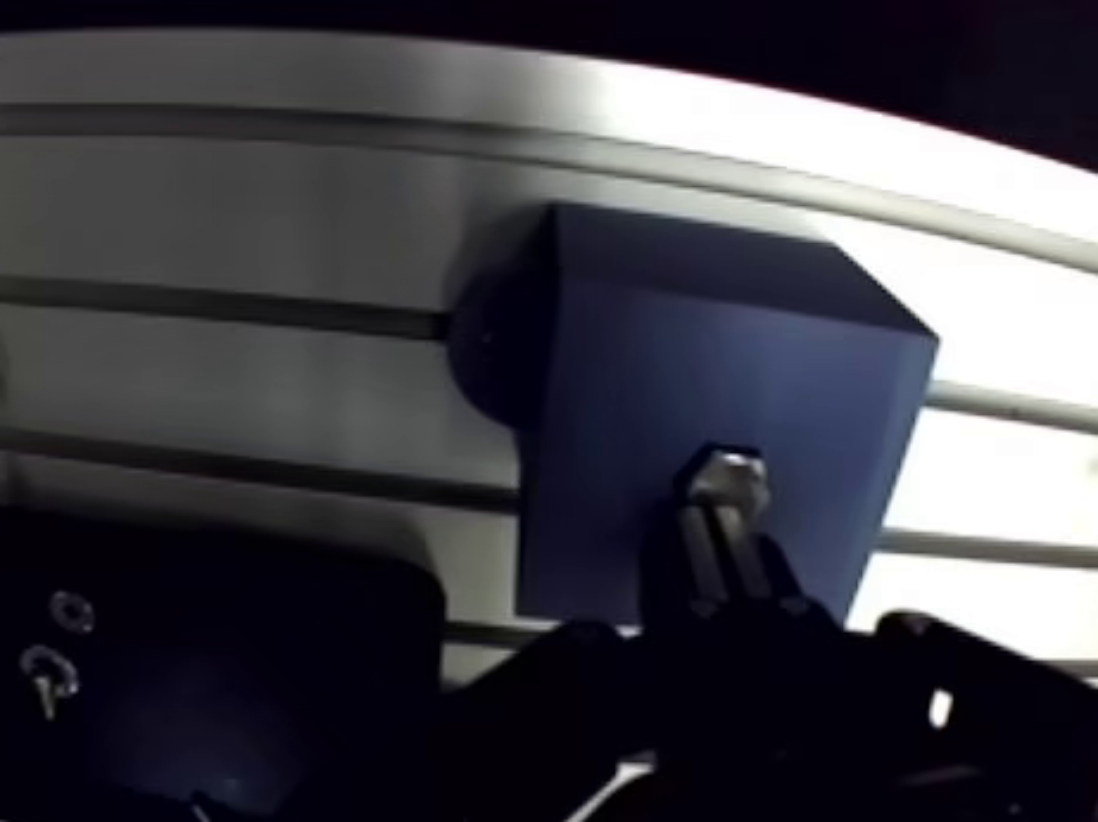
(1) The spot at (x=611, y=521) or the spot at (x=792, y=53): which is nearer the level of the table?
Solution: The spot at (x=792, y=53)
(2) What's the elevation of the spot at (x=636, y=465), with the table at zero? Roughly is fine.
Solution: About 7 centimeters
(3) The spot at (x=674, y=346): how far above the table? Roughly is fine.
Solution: About 7 centimeters
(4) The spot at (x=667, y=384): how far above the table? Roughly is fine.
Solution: About 7 centimeters
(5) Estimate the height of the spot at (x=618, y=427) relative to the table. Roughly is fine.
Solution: About 7 centimeters
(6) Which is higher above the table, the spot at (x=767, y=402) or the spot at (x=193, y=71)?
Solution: The spot at (x=767, y=402)
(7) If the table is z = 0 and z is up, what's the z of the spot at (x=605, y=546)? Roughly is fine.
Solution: About 7 centimeters
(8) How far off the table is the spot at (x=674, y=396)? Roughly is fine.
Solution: About 7 centimeters
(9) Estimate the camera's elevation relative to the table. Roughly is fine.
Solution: About 23 centimeters
